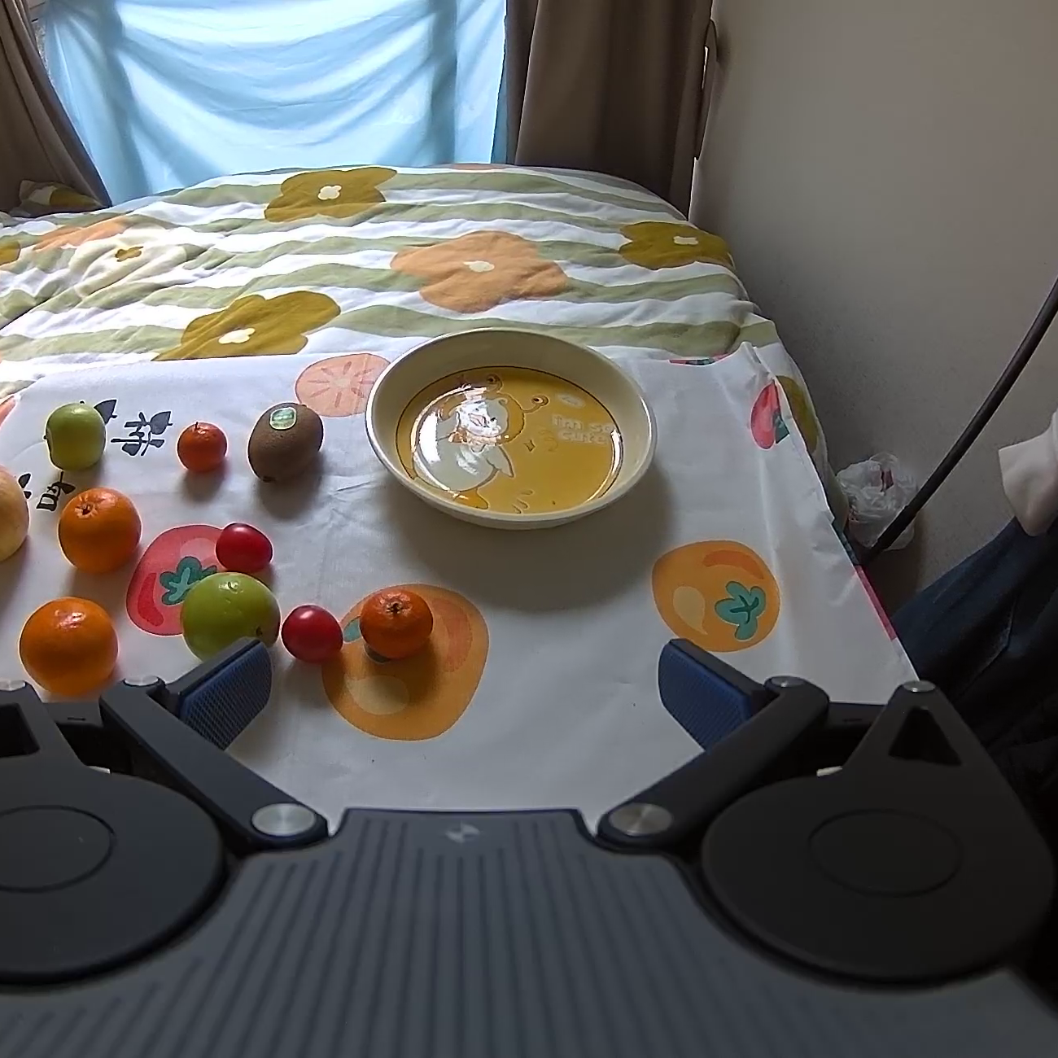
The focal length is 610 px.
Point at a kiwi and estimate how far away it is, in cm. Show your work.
Pixel: (286, 440)
Endpoints: (247, 443), (322, 443)
Size in the image = 322 - 247 = 75 px
Actual size ≈ 5.2 cm
Depth = focal length × actual size / size in the image = 610 × 5.2 / 75 = 42.3 cm
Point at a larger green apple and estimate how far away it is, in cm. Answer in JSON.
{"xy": [230, 615], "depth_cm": 29.3}
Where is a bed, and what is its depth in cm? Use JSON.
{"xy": [371, 237], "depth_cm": 104.3}
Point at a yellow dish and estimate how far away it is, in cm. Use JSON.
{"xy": [640, 432], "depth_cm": 41.3}
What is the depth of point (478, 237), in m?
1.039
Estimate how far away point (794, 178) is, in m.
0.939
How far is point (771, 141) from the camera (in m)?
0.979
